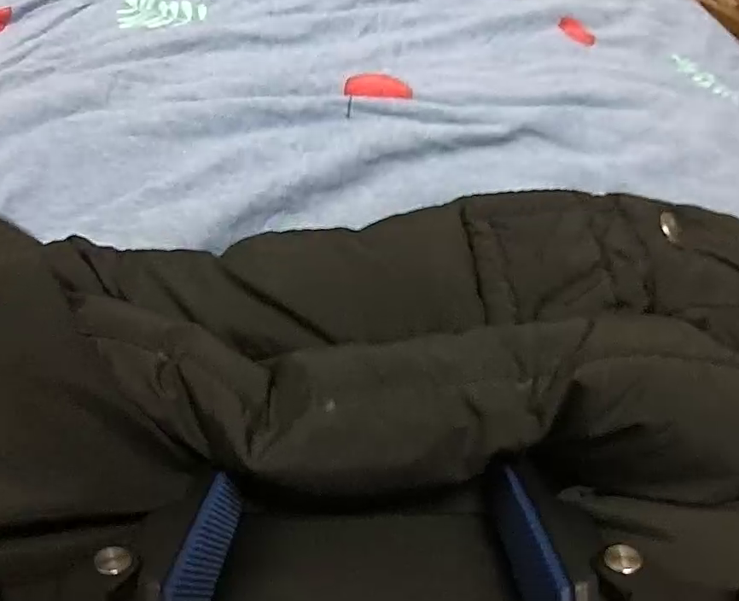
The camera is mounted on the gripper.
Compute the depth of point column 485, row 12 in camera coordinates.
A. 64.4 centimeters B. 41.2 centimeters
B. 41.2 centimeters
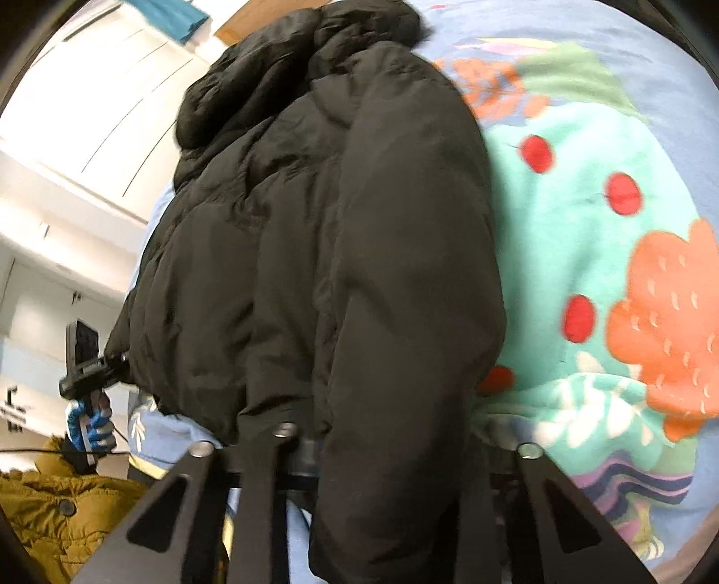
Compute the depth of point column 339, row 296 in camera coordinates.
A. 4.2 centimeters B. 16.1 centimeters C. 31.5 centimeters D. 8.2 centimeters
D. 8.2 centimeters
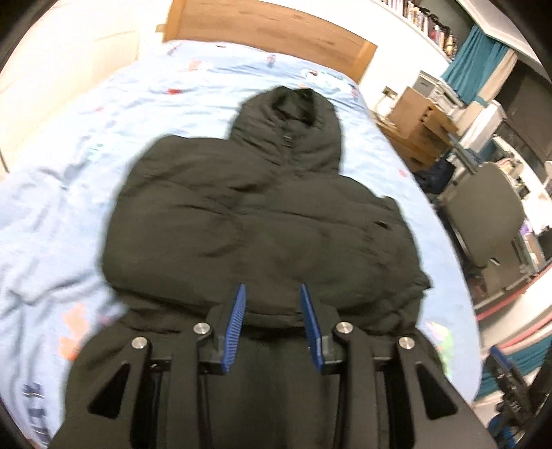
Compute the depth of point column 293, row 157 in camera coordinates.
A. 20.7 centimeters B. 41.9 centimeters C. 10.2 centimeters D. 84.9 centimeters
B. 41.9 centimeters
